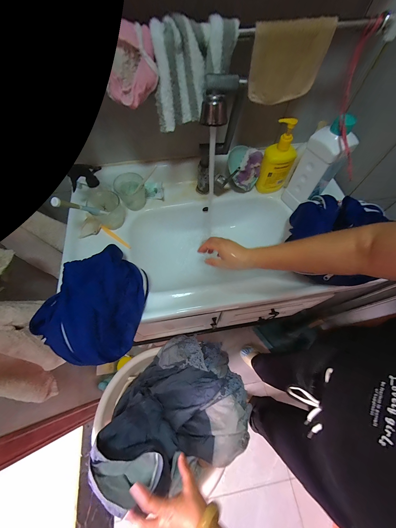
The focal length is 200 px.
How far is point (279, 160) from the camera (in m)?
0.522
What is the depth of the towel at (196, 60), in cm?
36.6
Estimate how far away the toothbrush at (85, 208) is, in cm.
47.7
